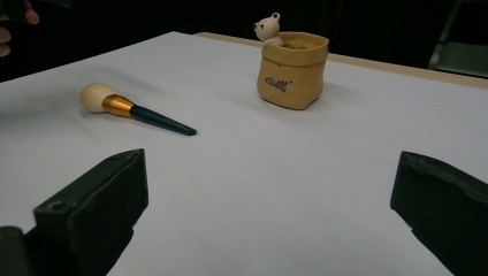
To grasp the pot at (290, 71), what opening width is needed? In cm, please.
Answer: I'd put it at 7.3 cm.
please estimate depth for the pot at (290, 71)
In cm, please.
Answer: The camera is 28.7 cm from the pot at (290, 71).
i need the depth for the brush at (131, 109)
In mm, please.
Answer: Estimated at 314 mm.
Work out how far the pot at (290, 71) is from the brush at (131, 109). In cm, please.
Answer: roughly 20.1 cm
